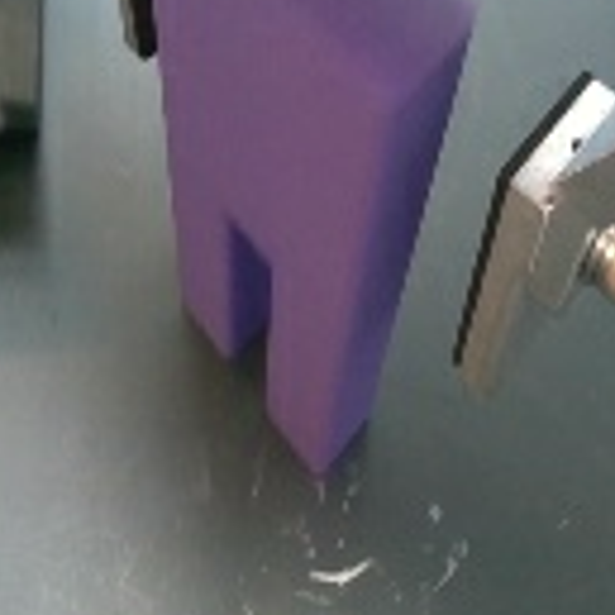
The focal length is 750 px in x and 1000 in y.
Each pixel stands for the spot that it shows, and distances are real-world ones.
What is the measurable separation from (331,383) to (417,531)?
0.149ft

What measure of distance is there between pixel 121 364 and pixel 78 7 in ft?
0.32

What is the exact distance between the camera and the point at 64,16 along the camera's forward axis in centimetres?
23.2

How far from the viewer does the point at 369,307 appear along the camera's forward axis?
137 mm

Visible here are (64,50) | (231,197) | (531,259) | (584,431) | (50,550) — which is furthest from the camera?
(64,50)

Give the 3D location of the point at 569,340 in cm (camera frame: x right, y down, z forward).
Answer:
(7.0, 0.7, 20.3)

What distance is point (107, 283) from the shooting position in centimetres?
19.7

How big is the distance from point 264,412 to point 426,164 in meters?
0.08

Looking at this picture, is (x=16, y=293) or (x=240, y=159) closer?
(x=240, y=159)

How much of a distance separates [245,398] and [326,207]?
3.04 inches

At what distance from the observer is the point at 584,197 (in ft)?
0.35

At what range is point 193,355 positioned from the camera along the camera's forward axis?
192mm

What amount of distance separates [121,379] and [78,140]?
61mm

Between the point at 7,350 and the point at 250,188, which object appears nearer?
the point at 250,188

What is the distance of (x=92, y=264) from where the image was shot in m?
0.20

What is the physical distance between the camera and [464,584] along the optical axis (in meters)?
0.17

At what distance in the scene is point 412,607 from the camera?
172 millimetres

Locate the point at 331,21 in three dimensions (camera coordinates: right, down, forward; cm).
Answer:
(0.3, -2.9, 10.1)

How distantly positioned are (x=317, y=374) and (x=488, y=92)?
4.52 inches

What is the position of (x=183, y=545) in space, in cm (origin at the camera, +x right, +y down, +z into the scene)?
(-2.9, 4.2, 17.3)

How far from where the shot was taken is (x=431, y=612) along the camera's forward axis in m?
0.17

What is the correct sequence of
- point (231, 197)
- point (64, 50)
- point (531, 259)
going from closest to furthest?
point (531, 259) → point (231, 197) → point (64, 50)

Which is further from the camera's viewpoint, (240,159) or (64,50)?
(64,50)
